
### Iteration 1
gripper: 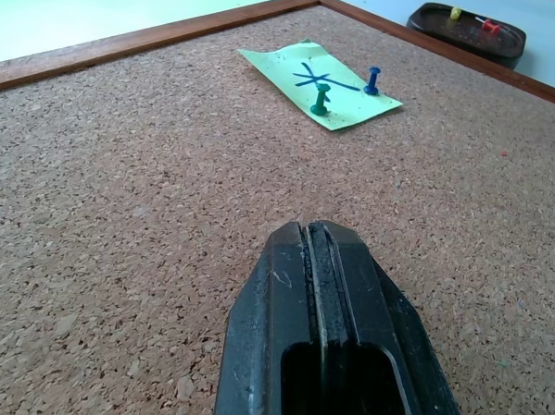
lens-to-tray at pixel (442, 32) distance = 28 centimetres

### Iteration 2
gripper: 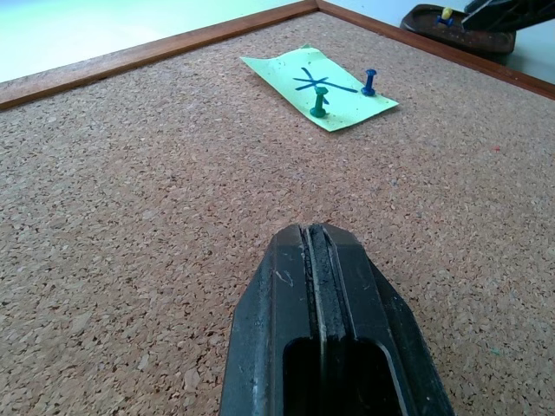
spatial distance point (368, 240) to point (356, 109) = 9 centimetres
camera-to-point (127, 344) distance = 9 centimetres
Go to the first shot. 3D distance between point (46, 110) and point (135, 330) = 11 centimetres
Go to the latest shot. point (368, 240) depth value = 12 centimetres
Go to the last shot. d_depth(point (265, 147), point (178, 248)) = 4 centimetres
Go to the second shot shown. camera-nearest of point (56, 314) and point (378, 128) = point (56, 314)
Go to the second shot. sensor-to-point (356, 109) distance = 18 centimetres
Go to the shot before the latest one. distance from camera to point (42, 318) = 9 centimetres
